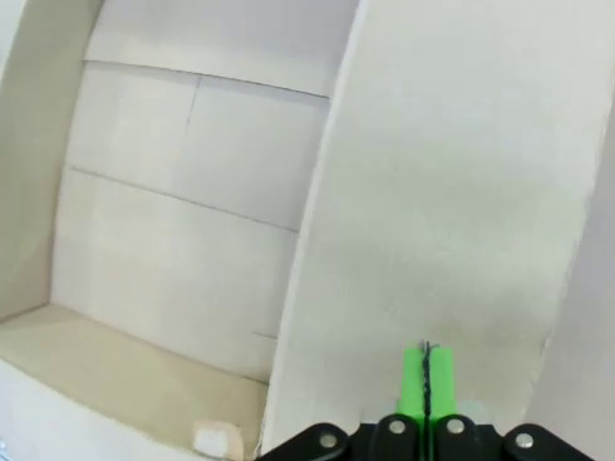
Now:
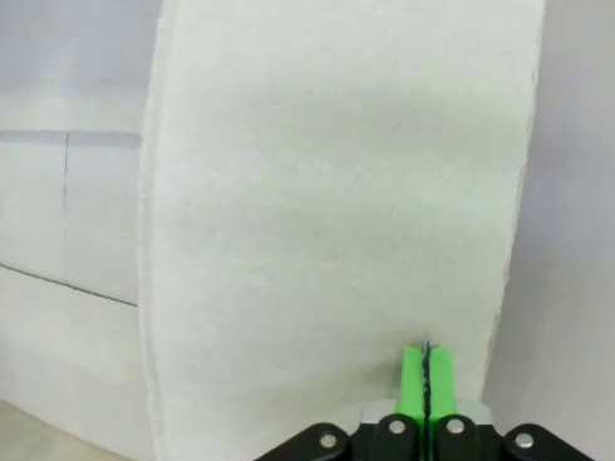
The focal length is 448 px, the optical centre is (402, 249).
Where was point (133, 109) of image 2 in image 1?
[266, 69]
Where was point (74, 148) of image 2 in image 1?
[204, 89]
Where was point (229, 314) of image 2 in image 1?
[378, 179]
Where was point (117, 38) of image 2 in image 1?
[257, 14]
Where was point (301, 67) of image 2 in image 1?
[442, 51]
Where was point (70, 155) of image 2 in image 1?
[199, 94]
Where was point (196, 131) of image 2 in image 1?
[379, 72]
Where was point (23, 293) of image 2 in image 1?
[121, 202]
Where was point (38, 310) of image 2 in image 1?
[134, 218]
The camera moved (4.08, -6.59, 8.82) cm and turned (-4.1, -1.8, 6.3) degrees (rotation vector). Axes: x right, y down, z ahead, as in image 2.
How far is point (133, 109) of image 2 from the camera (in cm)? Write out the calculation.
In image 1: (266, 69)
Lens distortion: too large to triangulate
Depth ≈ 20.5 cm
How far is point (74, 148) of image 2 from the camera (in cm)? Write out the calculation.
In image 1: (204, 89)
Lens distortion: too large to triangulate
Depth ≈ 21.0 cm
